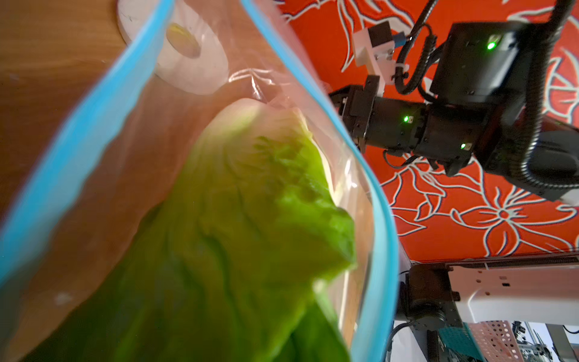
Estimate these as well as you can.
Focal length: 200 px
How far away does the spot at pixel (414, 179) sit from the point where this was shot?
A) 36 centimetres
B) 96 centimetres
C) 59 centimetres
C
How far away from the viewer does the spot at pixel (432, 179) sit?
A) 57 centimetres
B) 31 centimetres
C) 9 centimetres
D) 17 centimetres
A
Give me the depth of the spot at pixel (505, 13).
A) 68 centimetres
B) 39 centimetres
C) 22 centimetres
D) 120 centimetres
B
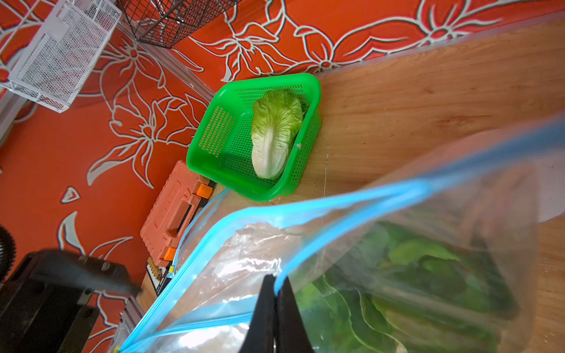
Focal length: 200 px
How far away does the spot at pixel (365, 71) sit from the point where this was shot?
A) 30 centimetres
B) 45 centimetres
B
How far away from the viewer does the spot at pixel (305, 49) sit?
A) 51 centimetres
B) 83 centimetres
A
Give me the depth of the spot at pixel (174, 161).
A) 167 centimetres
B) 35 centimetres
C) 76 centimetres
C
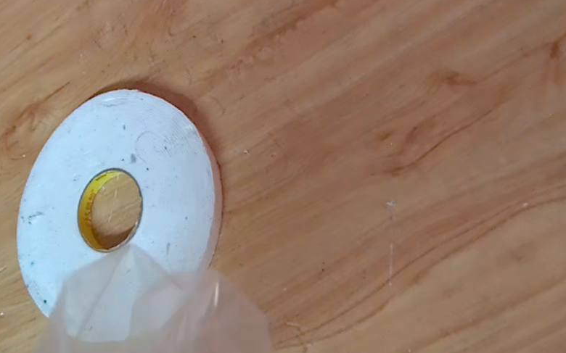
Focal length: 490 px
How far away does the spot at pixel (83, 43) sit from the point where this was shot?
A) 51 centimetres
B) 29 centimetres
B
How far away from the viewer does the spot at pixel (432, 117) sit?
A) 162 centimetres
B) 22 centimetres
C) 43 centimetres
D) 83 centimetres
B
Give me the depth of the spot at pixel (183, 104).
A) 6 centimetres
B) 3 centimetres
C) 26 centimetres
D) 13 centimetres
C
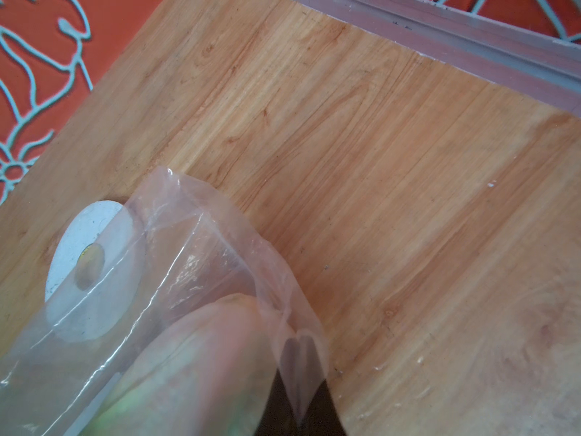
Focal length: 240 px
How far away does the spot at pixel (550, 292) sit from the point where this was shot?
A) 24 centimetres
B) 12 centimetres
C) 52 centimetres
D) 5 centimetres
B
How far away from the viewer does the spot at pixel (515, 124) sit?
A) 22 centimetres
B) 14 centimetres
B
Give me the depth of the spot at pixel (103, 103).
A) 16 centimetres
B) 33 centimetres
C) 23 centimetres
B
